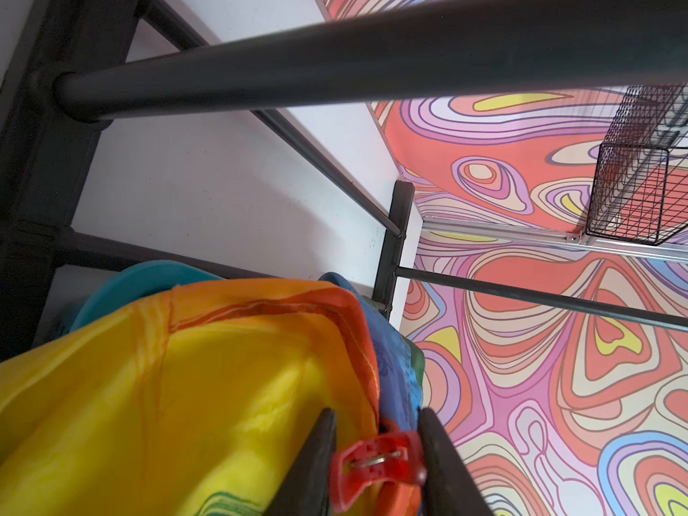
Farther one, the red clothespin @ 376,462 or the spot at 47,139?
the spot at 47,139
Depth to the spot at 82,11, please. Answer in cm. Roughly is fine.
18cm
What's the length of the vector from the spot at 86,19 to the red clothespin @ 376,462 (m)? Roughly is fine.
0.25m
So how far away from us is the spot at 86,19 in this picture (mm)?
184mm
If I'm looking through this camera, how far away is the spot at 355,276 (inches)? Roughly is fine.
23in
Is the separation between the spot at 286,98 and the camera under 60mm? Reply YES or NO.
NO
